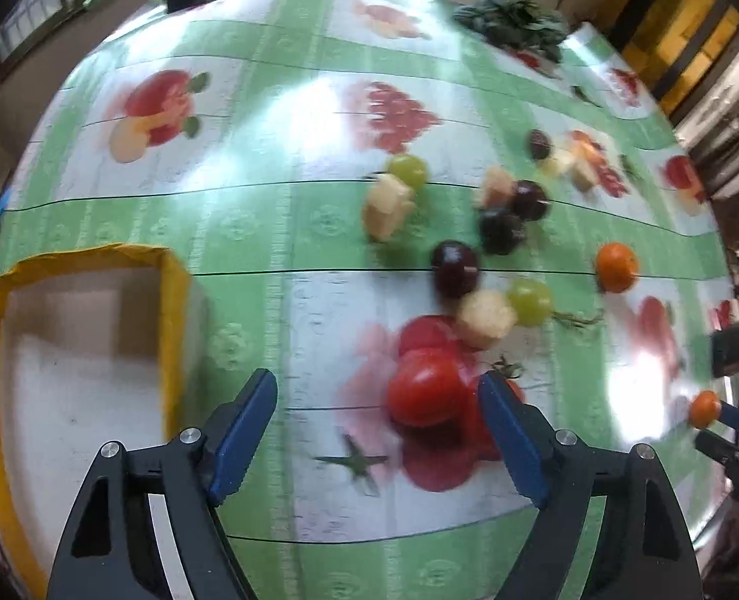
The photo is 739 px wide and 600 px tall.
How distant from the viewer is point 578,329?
16.1 cm

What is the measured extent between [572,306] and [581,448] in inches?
5.16

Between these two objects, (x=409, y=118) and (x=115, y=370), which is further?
(x=409, y=118)

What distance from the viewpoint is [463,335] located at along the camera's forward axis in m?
0.147

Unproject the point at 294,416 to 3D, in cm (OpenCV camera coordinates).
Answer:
(-3.4, 5.4, 13.1)

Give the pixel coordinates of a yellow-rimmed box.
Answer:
[173, 321]

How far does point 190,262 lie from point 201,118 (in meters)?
0.117

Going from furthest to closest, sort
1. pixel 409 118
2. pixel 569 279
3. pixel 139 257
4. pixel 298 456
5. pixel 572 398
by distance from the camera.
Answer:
pixel 409 118
pixel 569 279
pixel 572 398
pixel 298 456
pixel 139 257

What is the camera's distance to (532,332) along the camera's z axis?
0.157m

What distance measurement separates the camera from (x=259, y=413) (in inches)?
3.55

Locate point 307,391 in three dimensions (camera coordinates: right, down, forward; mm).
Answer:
(-29, 42, 136)

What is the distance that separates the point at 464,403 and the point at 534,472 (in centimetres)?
6.0

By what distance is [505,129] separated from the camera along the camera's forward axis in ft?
0.697

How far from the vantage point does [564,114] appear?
0.246 metres

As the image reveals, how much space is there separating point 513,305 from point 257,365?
12.8cm

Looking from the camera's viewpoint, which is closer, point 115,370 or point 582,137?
point 115,370

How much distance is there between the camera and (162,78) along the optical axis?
0.158 meters

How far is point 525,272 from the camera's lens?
0.168 m
